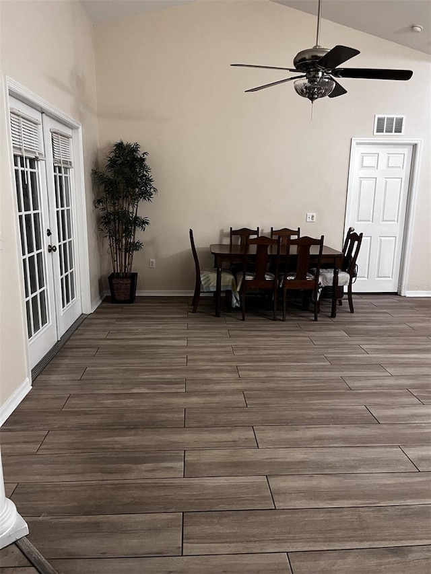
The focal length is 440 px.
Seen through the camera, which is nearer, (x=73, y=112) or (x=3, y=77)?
(x=3, y=77)

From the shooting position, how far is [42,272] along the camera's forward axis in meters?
3.71

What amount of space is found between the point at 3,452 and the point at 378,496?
77.7 inches

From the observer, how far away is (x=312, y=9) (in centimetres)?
533

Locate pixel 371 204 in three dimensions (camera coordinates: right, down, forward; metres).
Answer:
(2.15, -1.13, 6.02)

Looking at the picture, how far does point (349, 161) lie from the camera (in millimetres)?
5793

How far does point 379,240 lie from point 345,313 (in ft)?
4.82

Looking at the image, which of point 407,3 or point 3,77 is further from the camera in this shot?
point 407,3

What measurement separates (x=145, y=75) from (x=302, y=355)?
4016 millimetres

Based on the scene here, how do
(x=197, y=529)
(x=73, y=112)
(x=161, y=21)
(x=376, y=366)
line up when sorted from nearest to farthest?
(x=197, y=529), (x=376, y=366), (x=73, y=112), (x=161, y=21)

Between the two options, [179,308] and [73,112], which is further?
[179,308]

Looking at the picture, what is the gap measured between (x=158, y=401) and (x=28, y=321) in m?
1.23

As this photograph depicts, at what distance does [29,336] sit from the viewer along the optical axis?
338 centimetres

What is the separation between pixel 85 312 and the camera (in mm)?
5051

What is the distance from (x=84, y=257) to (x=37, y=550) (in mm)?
3604

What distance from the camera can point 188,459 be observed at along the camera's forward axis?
2.37 meters

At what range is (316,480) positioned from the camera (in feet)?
7.25

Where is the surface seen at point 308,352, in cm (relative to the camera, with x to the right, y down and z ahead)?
(84, 59, 398)

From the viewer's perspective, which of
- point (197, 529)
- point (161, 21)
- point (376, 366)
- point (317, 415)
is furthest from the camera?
point (161, 21)

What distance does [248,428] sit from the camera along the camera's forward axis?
269cm

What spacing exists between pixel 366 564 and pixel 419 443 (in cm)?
103

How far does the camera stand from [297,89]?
3.62m

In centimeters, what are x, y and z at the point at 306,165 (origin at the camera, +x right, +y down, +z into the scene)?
(121, -162, 579)
